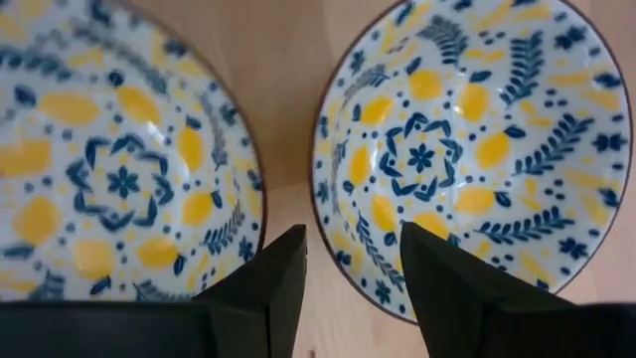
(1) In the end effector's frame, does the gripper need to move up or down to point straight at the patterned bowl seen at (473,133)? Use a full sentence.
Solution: In the gripper frame, the vertical direction toward the patterned bowl seen at (473,133) is up.
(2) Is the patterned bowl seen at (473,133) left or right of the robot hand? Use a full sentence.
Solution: To center on the patterned bowl seen at (473,133), the arm must translate right.
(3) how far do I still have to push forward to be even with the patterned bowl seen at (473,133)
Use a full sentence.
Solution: The fingertips would draw level with the patterned bowl seen at (473,133) after a forward move of 2.2 inches.
